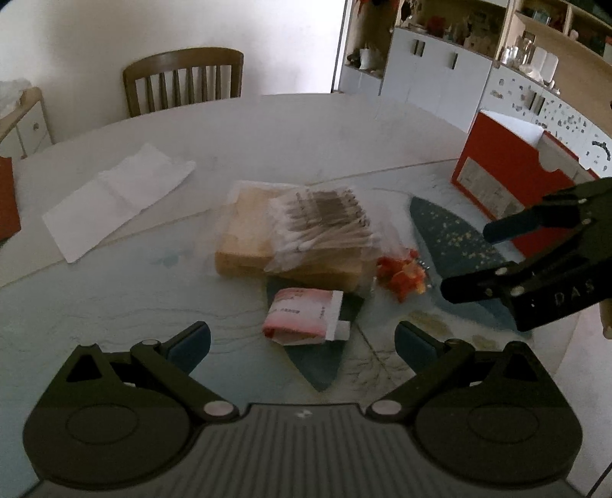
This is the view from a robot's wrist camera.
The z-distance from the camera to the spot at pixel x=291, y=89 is 118.0 centimeters.
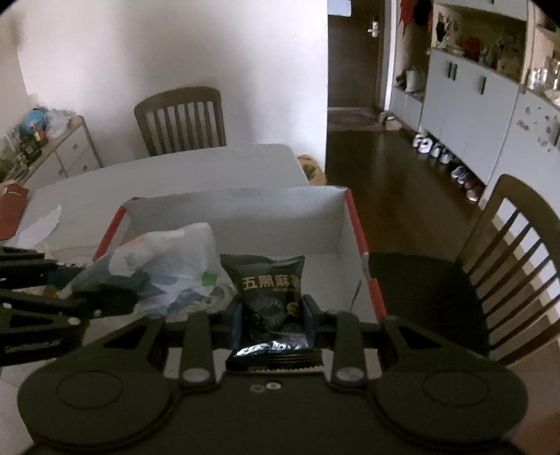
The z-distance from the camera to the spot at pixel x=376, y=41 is 210.4 centimeters.
